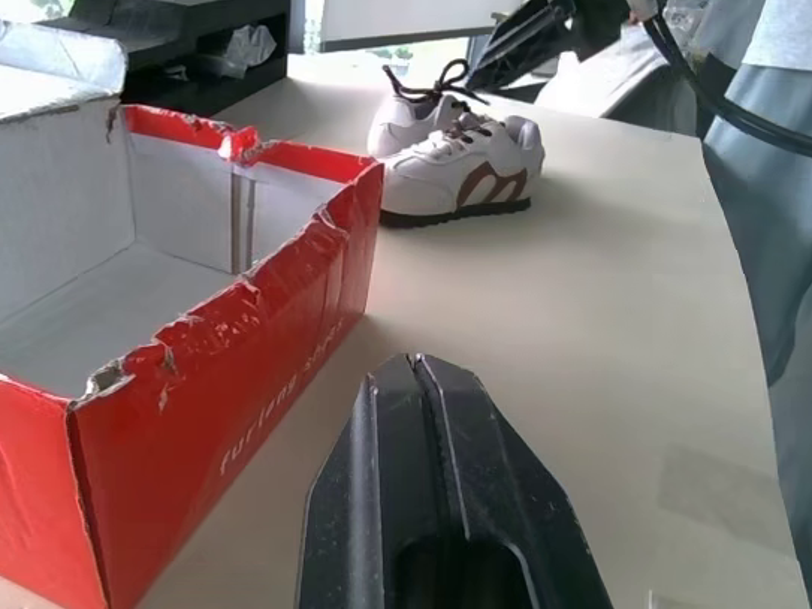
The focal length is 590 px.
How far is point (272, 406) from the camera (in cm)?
17.5
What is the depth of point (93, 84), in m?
0.23
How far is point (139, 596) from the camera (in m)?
0.13
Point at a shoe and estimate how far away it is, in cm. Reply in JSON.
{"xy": [479, 166], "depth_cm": 36.4}
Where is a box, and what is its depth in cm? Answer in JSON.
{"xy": [123, 285], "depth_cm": 24.2}
